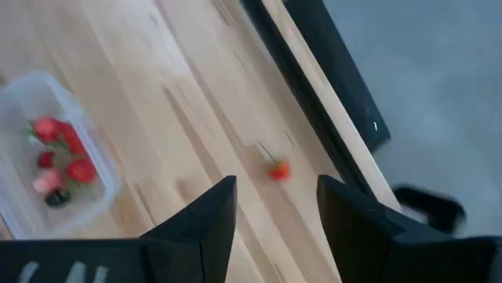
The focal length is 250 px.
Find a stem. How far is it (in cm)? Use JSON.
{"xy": [260, 144], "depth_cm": 31.7}
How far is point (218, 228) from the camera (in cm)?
7.3
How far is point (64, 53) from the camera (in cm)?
33.5
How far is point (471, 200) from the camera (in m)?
1.12
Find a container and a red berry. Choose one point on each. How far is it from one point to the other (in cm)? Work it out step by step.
Container: pixel (35, 97), depth ≈ 30.8 cm
Red berry: pixel (81, 170), depth ≈ 29.6 cm
Difference in the image plane ≈ 10.9 cm
Depth difference = 30.8 - 29.6 = 1.2 cm
Distance = sqrt(difference in the image plane^2 + depth difference^2) = sqrt(10.9^2 + 1.2^2) = 11.0 cm
